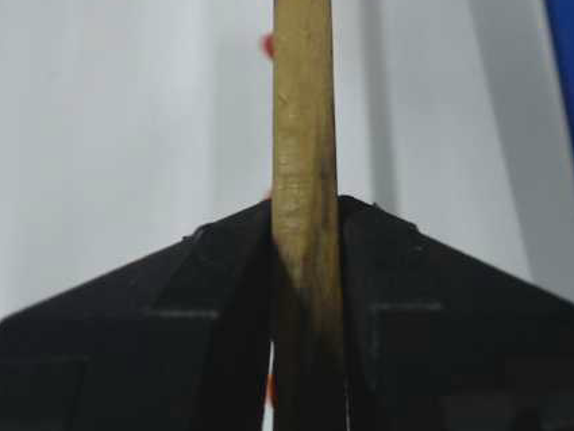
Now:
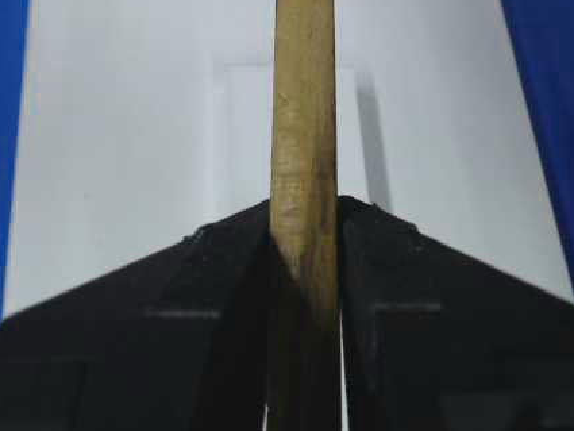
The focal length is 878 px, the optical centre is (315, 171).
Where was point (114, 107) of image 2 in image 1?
out of view
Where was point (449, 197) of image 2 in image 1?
[450, 97]
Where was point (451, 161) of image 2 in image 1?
[454, 58]
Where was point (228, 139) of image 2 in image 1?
[211, 24]
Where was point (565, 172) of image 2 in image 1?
out of view
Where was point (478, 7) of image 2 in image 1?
out of view
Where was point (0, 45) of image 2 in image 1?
out of view
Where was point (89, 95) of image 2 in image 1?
out of view
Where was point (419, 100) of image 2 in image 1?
out of view
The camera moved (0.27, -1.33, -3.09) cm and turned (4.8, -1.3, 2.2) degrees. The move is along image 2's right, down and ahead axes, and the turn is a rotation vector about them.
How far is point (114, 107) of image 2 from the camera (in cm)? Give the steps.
In image 1: out of view, so can't triangulate
Depth ≈ 37.9 cm
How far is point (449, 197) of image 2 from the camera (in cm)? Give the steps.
In image 1: (450, 97)
Lens distortion: small
Corrected for the turn = (450, 97) rotated by (-4.8, 1.3, -2.2) degrees = (468, 165)
Parallax in y = 165 - 197 = -32 px
Pixels from centre = 165 - 171 = -6 px
Depth = (focal length · move down - pixels from centre · move ahead) / parallax = (878 · (-1.33) - (-6) · (-3.09)) / (-32) = (-1167.74 - 18.54) / (-32) = -1186.28 / (-32) = 37.1 cm
